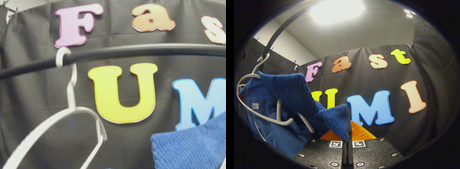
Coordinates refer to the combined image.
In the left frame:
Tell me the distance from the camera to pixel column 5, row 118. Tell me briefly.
Pixel column 5, row 118 sits 0.749 m from the camera.
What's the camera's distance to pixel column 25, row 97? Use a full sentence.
Pixel column 25, row 97 appears at a camera distance of 0.782 m.
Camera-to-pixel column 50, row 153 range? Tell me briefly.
Pixel column 50, row 153 is at a depth of 0.680 m.
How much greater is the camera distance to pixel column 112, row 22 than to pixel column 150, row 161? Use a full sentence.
Along the optical axis, pixel column 112, row 22 lies beyond pixel column 150, row 161 by 0.206 m.
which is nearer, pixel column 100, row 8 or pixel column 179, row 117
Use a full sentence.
Between pixel column 100, row 8 and pixel column 179, row 117, the one closer to the camera is pixel column 179, row 117.
